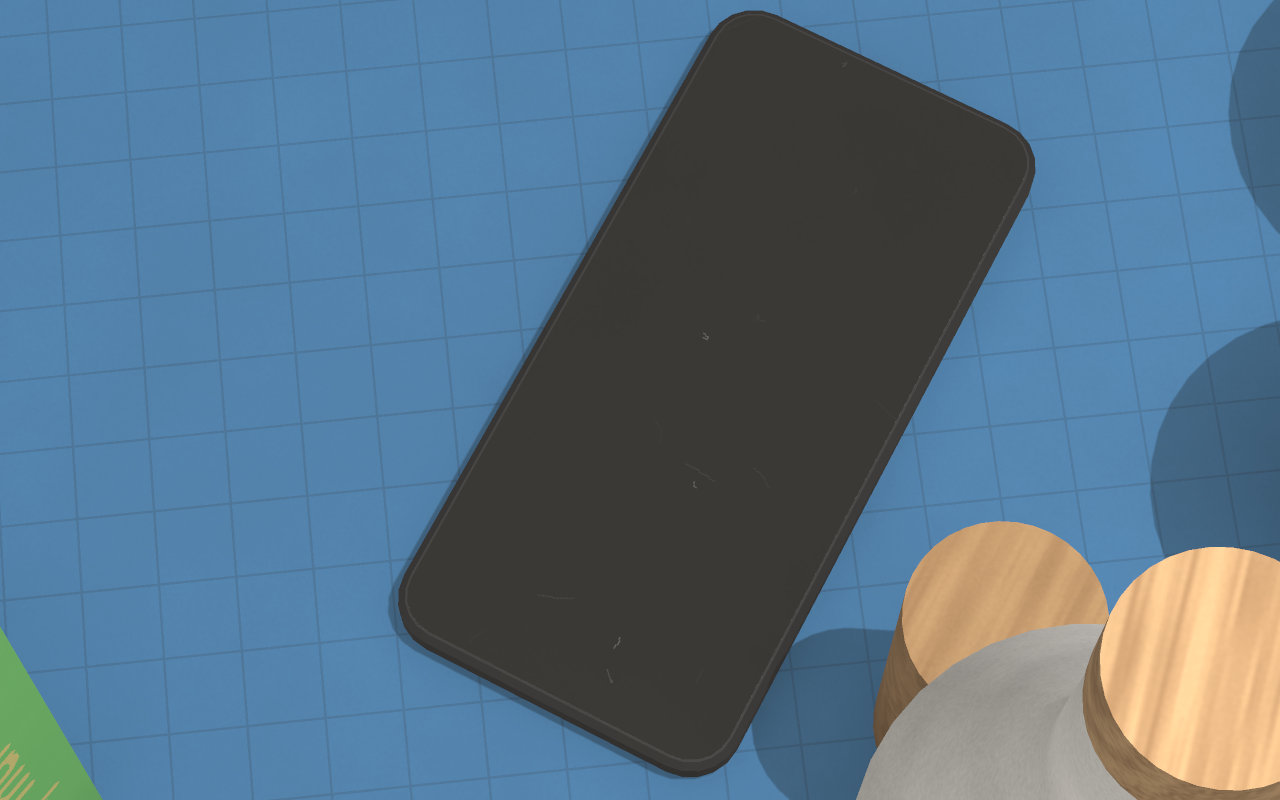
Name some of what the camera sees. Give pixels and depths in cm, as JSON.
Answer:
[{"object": "phone", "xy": [717, 393], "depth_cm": 75.0}]

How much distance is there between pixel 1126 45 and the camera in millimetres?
786

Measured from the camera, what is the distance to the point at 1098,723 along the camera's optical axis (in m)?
0.43

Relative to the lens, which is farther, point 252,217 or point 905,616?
point 252,217

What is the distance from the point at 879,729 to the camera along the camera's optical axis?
72.2cm

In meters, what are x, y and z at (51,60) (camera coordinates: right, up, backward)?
(-0.128, 0.074, -0.783)

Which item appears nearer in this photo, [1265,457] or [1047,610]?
[1047,610]

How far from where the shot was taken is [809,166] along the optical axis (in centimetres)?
76.7

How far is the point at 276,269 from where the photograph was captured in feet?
2.52

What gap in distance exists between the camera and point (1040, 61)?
784 millimetres

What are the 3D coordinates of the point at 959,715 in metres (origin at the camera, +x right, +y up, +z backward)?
(0.046, -0.046, -0.523)

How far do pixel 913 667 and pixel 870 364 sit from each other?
10.8 cm

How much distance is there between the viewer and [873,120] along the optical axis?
771 mm

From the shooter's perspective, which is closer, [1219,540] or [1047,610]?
[1047,610]

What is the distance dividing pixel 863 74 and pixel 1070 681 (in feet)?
0.96

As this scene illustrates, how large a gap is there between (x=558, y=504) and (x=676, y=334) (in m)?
0.04

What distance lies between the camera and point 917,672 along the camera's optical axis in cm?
65.9
